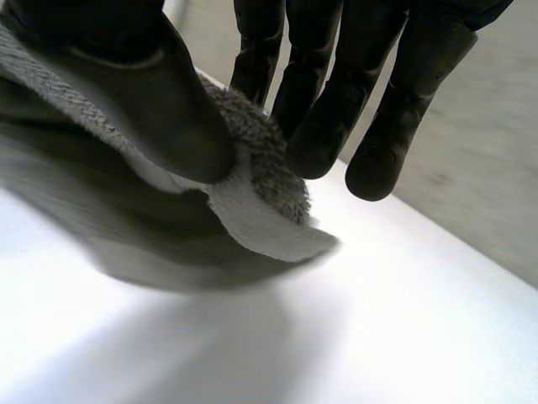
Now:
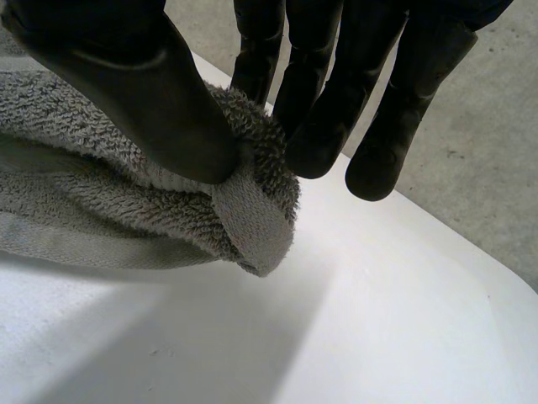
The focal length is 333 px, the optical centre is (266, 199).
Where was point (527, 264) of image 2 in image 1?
out of view
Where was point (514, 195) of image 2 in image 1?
out of view
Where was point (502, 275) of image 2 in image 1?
out of view
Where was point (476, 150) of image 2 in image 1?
out of view
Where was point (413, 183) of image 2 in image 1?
[526, 262]
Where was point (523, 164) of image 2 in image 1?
out of view
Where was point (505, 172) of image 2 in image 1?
out of view
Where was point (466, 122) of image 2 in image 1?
out of view
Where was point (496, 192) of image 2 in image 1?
out of view
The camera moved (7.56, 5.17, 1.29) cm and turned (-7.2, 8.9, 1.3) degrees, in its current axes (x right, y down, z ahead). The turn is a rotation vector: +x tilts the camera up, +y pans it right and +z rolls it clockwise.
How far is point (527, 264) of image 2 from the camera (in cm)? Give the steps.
In image 1: out of view, so can't triangulate
Depth by eye ≈ 56.0 cm
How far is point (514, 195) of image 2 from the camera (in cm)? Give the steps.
In image 1: out of view, so can't triangulate
Depth by eye ≈ 54.2 cm
